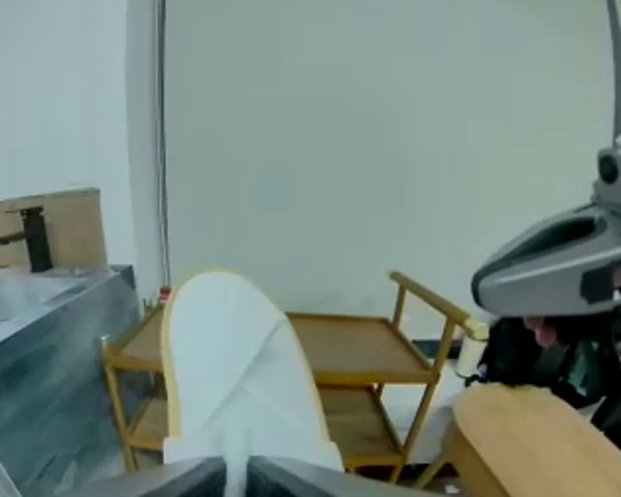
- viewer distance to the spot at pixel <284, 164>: 86.5 cm
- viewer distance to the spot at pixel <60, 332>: 37.5 cm
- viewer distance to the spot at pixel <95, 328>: 48.4 cm
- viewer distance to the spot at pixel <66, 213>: 63.8 cm
